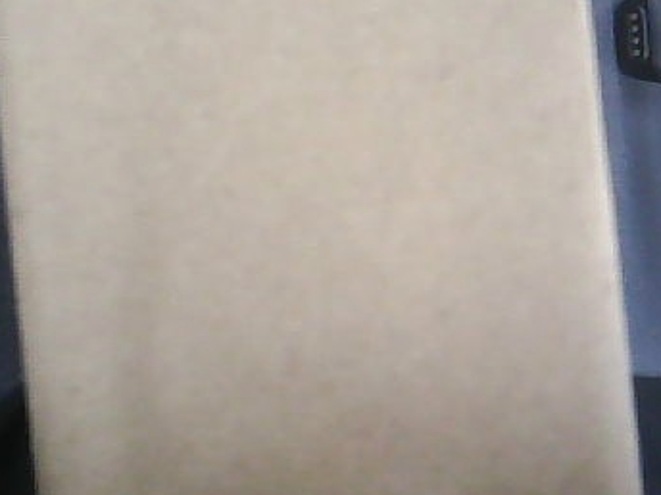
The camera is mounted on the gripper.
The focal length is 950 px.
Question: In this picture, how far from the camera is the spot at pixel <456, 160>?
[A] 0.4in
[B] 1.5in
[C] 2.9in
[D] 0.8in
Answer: C

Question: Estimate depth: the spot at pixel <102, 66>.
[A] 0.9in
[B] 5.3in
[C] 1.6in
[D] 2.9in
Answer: D

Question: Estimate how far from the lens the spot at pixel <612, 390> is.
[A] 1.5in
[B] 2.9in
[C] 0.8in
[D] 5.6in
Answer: B

